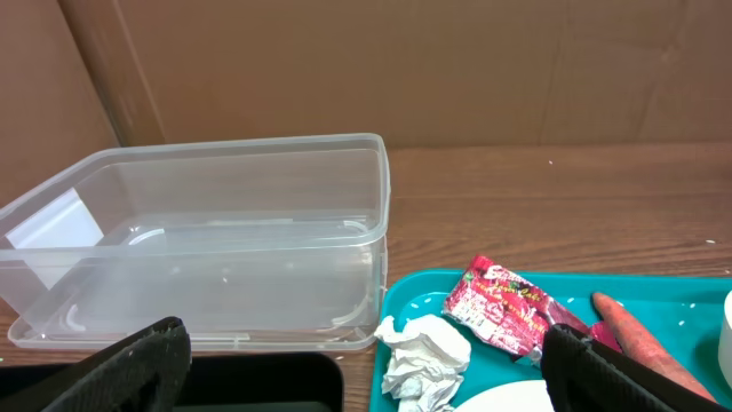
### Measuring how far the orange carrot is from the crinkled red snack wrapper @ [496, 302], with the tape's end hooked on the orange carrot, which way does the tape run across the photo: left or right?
Left

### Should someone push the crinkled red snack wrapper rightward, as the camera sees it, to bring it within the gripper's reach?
No

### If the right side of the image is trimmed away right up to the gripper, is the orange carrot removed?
Yes

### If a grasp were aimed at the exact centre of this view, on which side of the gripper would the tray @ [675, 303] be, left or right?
Right

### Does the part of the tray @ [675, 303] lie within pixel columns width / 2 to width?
Yes

